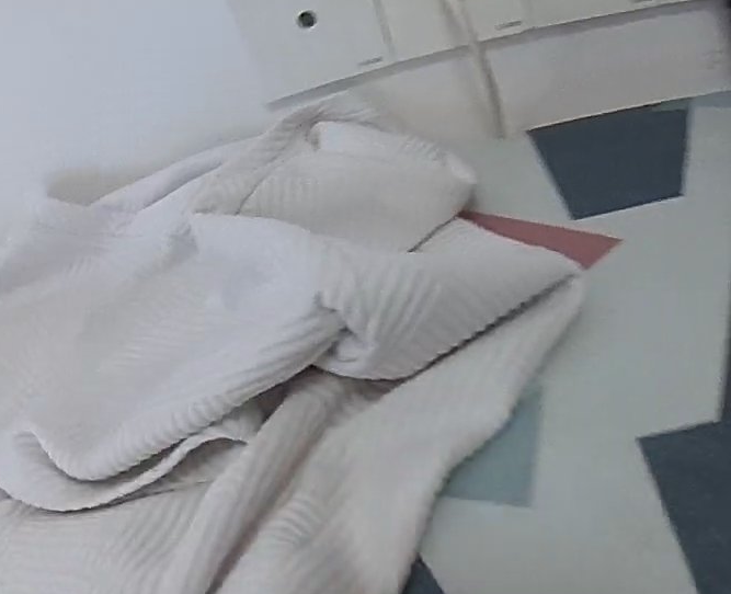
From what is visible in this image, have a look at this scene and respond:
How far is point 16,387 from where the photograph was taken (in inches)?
18.17

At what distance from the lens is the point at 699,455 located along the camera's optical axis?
280 mm

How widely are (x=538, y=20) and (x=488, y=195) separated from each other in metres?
0.124

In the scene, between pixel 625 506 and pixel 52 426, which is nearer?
pixel 625 506

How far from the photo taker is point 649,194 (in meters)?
0.425

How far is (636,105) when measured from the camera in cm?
51.2

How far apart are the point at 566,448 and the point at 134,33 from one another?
0.380m

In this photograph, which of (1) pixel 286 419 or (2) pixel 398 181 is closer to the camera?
(1) pixel 286 419

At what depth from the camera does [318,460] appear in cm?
32.6

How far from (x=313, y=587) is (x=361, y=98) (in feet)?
1.127

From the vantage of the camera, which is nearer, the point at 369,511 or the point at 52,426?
the point at 369,511

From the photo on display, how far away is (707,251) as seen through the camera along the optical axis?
1.220ft

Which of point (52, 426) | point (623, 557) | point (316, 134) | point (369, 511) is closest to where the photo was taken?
point (623, 557)

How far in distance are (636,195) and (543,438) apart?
178mm

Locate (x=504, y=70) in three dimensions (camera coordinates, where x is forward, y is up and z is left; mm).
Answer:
(512, 148, -85)

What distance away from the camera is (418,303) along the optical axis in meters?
0.306

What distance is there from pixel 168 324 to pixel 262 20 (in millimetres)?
197

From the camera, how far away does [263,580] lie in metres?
0.268

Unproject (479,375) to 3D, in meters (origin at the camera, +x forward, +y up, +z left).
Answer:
(0.332, -0.032, -0.046)

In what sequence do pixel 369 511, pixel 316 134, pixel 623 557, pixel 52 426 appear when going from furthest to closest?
pixel 316 134 > pixel 52 426 > pixel 369 511 > pixel 623 557

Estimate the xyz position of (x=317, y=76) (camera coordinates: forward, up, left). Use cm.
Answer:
(51.6, 14.3, 3.3)

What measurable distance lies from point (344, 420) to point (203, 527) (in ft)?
0.258

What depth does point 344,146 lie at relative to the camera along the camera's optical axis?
1.670 ft
